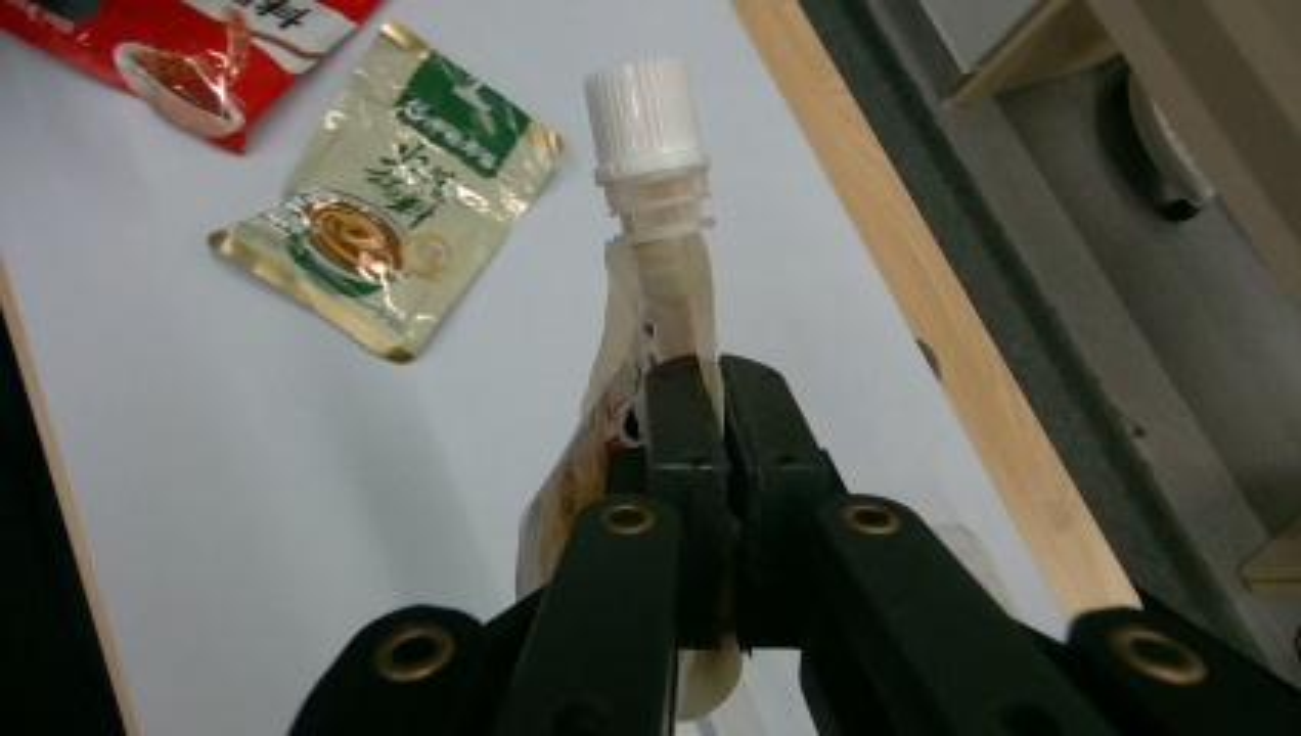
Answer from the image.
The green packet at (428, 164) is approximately 17.0 cm in width.
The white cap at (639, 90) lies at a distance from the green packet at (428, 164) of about 34.9 cm.
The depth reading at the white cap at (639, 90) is 9.6 cm.
